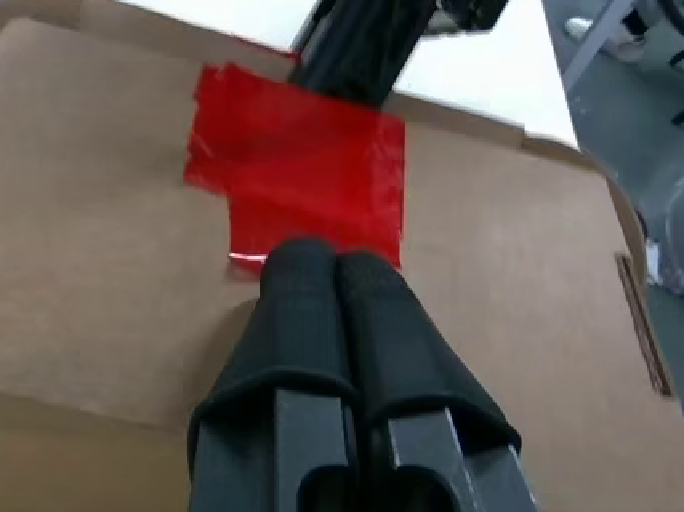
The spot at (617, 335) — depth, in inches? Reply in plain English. The spot at (617, 335) appears at a camera distance of 5 inches.
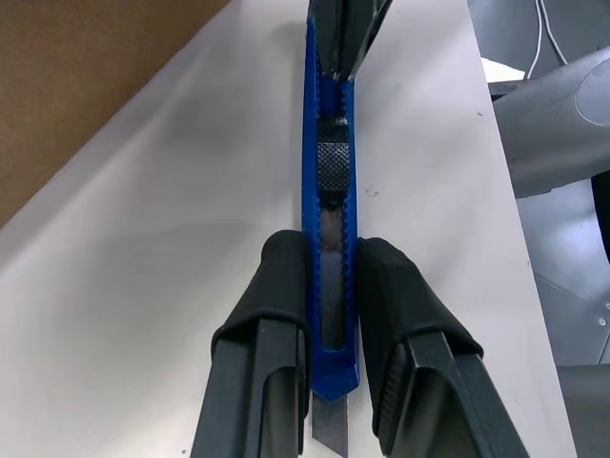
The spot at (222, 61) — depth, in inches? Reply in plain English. The spot at (222, 61) appears at a camera distance of 5 inches.
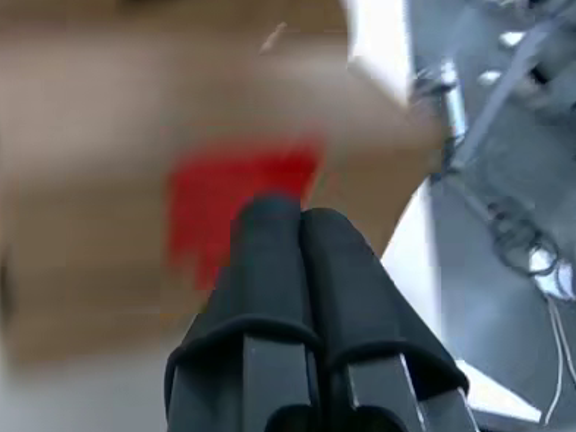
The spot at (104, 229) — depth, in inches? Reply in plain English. The spot at (104, 229) appears at a camera distance of 6 inches.
